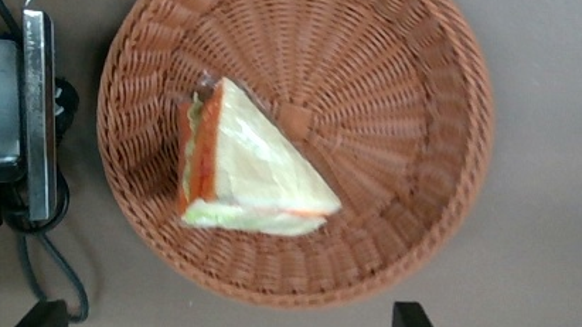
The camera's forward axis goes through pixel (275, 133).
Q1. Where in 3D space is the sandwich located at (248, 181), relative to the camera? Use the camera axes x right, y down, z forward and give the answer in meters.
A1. (-0.018, 0.032, 0.364)

